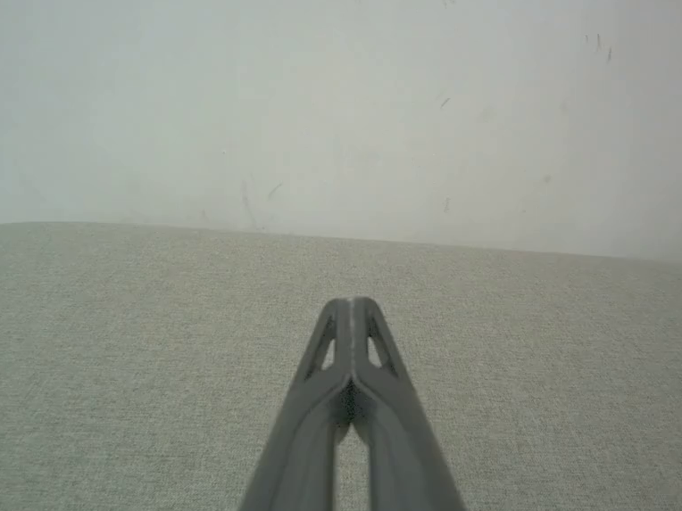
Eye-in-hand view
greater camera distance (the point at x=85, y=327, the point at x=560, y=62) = the point at x=560, y=62
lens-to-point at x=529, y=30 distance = 46.9 cm
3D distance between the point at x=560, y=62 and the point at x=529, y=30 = 5.4 cm
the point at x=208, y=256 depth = 39.9 cm
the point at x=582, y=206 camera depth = 58.4 cm
